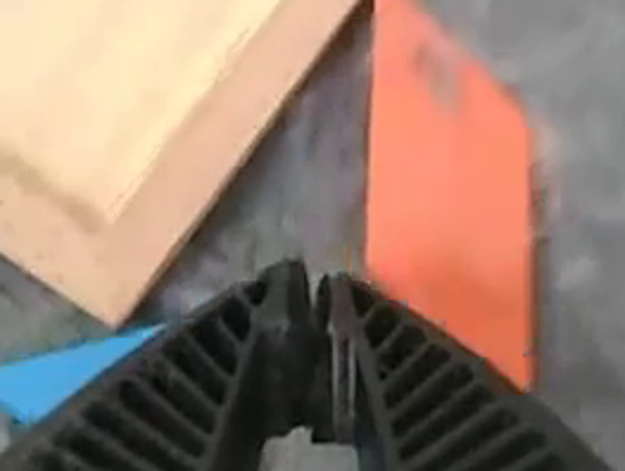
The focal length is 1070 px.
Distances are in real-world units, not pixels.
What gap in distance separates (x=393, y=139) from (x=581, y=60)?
0.130 ft

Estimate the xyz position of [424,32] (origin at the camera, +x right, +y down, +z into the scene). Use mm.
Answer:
(18, -32, 167)

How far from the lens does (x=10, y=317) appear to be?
165 millimetres

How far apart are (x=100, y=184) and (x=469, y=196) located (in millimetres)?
56

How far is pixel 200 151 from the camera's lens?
163 millimetres

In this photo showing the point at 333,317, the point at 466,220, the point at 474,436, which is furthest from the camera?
the point at 466,220

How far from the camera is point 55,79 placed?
0.17m

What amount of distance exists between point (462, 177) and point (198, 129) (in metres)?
0.04

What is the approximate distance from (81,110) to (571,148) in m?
0.08

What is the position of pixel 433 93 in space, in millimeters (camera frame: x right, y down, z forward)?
(19, -22, 165)

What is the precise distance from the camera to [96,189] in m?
0.17

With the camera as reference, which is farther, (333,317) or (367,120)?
(367,120)

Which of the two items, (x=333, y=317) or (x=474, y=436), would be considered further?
(x=333, y=317)

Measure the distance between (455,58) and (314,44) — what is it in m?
0.02

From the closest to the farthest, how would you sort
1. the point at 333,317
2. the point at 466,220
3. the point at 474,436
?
the point at 474,436, the point at 333,317, the point at 466,220

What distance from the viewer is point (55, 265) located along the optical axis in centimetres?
15.7

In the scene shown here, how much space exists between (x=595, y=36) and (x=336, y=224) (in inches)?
2.23

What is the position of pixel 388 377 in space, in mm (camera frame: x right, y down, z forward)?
(8, 14, 112)

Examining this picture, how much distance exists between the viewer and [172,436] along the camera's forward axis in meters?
0.11

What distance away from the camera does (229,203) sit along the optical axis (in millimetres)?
170

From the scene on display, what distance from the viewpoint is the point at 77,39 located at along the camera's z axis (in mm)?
170

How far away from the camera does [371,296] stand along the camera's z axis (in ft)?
0.41
